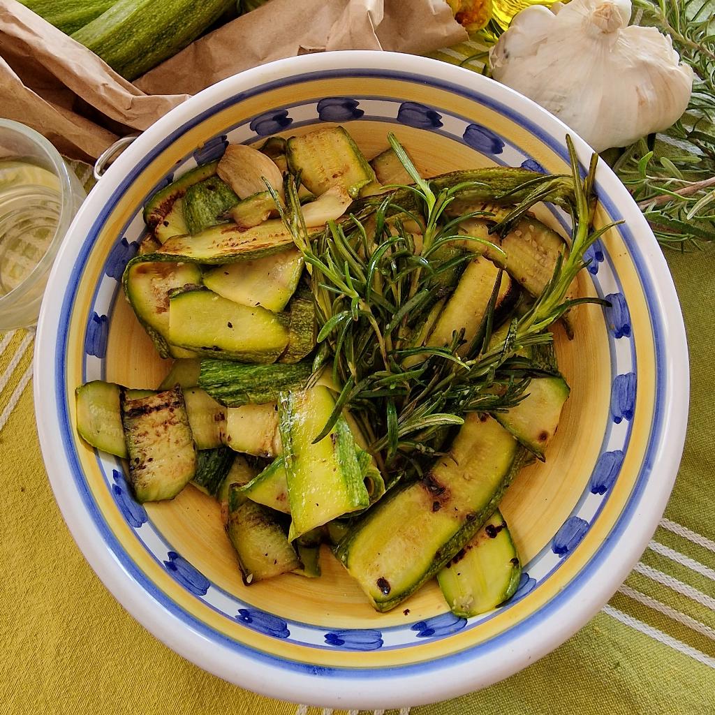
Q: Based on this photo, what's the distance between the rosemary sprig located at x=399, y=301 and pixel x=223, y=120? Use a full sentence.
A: Taking depth into account, the rosemary sprig located at x=399, y=301 and pixel x=223, y=120 are 0.092m apart.
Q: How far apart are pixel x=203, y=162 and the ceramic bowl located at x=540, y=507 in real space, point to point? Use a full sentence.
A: From pixel x=203, y=162 to the ceramic bowl located at x=540, y=507 it is 0.175m.
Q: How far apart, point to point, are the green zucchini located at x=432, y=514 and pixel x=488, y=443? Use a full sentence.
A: The Euclidean distance from the green zucchini located at x=432, y=514 to pixel x=488, y=443 measures 0.032m.
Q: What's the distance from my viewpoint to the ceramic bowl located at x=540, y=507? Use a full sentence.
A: The ceramic bowl located at x=540, y=507 lies at roughly 0.350m from the camera.
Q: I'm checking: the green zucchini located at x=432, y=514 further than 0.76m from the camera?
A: No
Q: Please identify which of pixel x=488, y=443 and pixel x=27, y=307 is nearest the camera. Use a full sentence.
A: Comparing how far pixel x=488, y=443 and pixel x=27, y=307 are from the camera, the nearer is pixel x=488, y=443.
